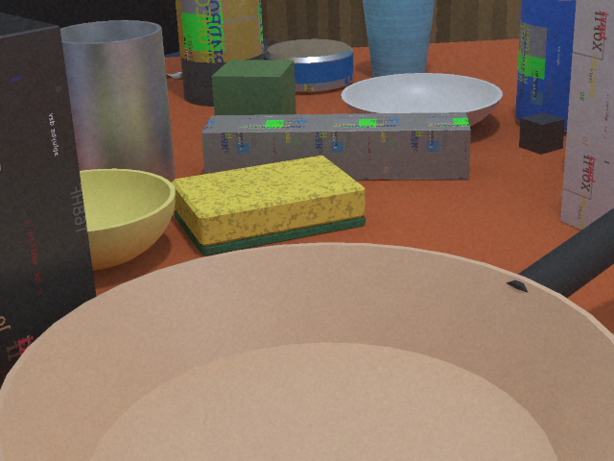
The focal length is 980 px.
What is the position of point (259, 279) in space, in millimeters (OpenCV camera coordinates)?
(-23, 24, 475)

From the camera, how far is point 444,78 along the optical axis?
33.05 inches

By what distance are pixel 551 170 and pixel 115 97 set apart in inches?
12.09

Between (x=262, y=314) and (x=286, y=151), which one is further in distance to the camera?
(x=286, y=151)

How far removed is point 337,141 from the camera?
0.678 metres

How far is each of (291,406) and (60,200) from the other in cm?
13.7

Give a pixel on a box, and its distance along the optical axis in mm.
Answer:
[345, 143], 678 mm

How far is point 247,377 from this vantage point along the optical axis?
0.446 metres

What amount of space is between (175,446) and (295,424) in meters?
0.051

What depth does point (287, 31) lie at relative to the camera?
4353 mm

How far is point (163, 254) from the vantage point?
585 mm

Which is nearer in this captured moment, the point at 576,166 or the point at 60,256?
the point at 60,256

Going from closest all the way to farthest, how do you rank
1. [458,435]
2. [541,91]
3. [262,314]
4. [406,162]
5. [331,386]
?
[458,435] → [331,386] → [262,314] → [406,162] → [541,91]

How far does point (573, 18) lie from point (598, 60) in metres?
0.189

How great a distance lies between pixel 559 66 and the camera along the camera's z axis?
0.743m

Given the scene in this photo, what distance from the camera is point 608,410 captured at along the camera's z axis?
0.364 metres

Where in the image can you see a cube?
[254, 87]

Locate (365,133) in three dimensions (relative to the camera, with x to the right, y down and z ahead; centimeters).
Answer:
(4.0, -6.7, 67.5)

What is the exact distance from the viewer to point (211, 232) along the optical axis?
57.6cm
